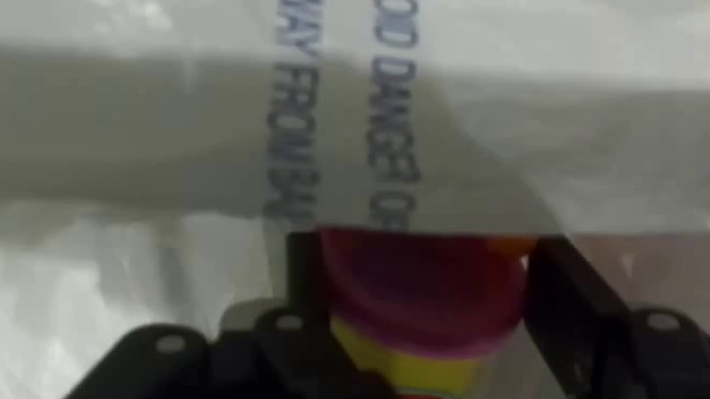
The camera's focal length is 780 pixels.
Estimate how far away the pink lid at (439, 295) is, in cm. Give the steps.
True size ≈ 3.7 cm
Endpoints: (335, 290), (520, 300)
Apparent size = sqrt((520 - 335)^2 + (300 - 290)^2) = 185 px
Distance from the camera = focal length * true size / apparent size = 780 * 3.7 / 185 = 15.6 cm
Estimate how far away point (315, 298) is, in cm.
13.5
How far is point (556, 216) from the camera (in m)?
0.127
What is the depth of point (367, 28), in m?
0.106
